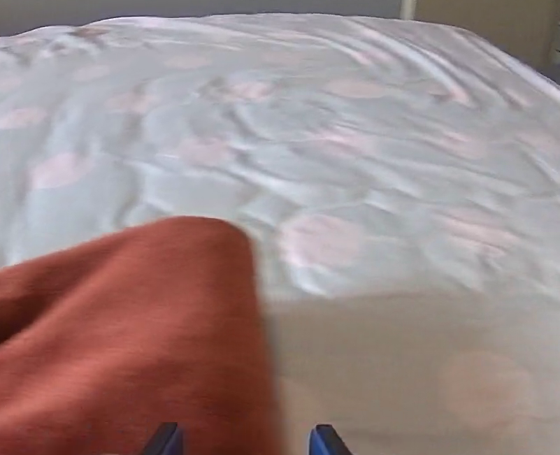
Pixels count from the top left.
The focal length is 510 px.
viewer distance to the point at (66, 235) (mm) ... 421
the bed seen at (223, 135) distance from viewpoint (mm) ... 578
d(the point at (314, 122), the point at (242, 232)) (mm) ... 337
